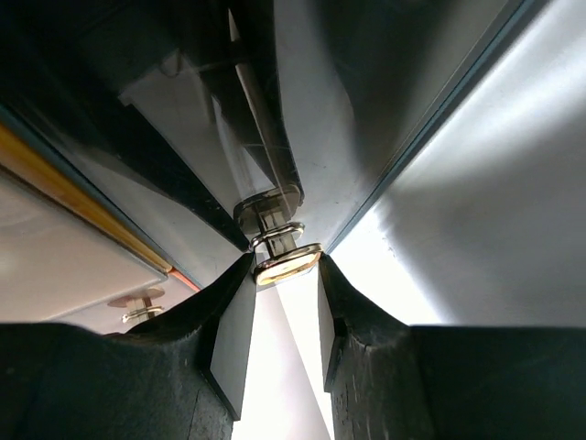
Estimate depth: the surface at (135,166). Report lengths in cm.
6.8cm
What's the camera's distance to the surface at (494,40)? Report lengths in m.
0.067m
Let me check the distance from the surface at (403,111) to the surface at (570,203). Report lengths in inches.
1.6in
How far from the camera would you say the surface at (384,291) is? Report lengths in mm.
175mm
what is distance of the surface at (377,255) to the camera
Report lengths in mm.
170mm
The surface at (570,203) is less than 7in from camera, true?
yes
